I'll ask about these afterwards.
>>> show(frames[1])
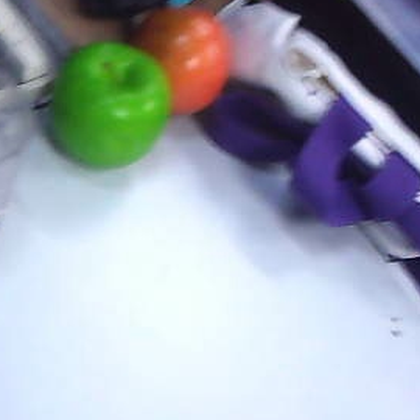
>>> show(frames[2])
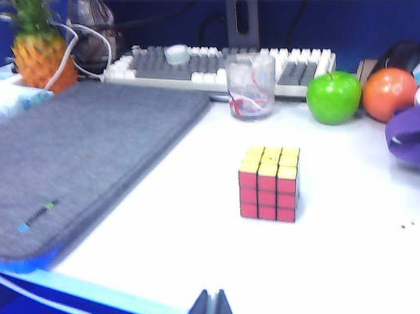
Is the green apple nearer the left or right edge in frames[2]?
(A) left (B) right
B
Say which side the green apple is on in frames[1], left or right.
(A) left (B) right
A
